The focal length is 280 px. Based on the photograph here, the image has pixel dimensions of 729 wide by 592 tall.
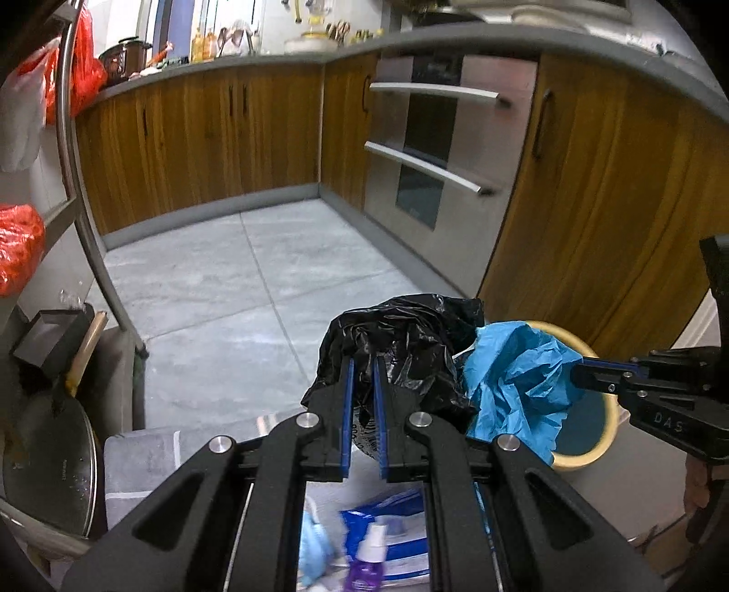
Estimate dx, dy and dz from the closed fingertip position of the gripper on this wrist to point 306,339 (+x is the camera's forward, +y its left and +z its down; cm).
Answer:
(57.4, 13.8, 7.1)

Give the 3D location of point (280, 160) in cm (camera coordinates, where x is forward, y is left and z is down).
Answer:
(121.4, 39.4, -68.0)

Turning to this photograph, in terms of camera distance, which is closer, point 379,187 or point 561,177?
point 561,177

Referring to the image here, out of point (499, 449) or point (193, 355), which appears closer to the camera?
point (499, 449)

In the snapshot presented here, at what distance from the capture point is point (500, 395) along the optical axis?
0.141 meters

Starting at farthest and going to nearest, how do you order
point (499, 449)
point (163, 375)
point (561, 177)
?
point (163, 375) > point (561, 177) > point (499, 449)

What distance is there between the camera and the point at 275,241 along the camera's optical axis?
1.082 meters

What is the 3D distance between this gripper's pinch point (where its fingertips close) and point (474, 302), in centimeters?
7.9

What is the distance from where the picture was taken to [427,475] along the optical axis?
61 millimetres

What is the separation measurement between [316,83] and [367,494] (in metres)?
1.474

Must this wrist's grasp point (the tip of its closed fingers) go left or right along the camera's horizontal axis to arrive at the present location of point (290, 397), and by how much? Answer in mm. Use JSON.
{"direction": "left", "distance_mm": 153}

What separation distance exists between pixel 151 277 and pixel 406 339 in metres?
1.098

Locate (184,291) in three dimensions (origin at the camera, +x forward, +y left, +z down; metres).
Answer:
(0.806, 0.589, -0.024)

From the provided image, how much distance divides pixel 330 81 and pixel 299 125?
27.1cm

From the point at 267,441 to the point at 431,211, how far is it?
0.755 metres

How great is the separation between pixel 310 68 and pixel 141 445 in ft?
4.771

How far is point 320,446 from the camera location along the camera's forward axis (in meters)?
0.068

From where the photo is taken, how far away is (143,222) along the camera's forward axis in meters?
1.020

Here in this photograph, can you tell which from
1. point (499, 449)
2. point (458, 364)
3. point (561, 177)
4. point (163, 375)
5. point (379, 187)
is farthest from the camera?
point (379, 187)

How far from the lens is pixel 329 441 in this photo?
7.0 centimetres

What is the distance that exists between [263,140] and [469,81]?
0.992 meters

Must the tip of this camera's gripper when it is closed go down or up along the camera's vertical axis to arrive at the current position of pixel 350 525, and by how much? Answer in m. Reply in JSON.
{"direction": "down", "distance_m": 0.182}

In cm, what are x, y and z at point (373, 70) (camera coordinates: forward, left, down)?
(71.7, -4.4, -77.3)

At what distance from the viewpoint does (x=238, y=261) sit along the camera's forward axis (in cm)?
96.2

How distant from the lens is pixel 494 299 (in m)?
0.616

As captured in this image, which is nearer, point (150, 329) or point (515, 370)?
point (515, 370)

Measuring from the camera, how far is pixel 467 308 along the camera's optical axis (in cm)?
15.1
